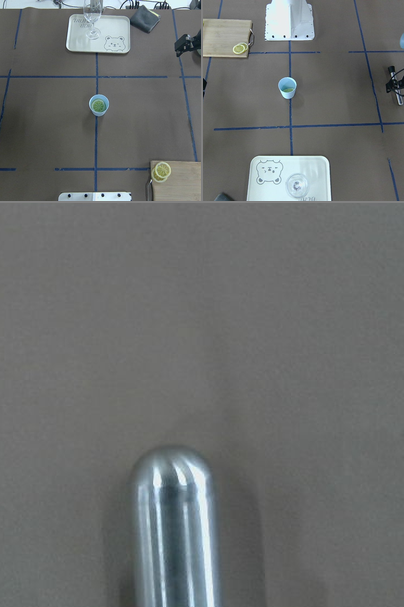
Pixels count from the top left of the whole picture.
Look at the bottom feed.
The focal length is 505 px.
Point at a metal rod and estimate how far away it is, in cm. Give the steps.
Position in the image: (172, 551)
Endpoints: (135, 555), (216, 551)
Apparent span = sqrt((216 - 135)**2 + (555 - 551)**2) = 81 px
Real span ~ 2.4 cm
Distance = focal length * real span / apparent span = 505 * 2.4 / 81 = 15.0 cm
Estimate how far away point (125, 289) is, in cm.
14.9
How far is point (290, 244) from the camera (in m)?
0.149
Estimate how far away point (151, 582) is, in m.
0.144
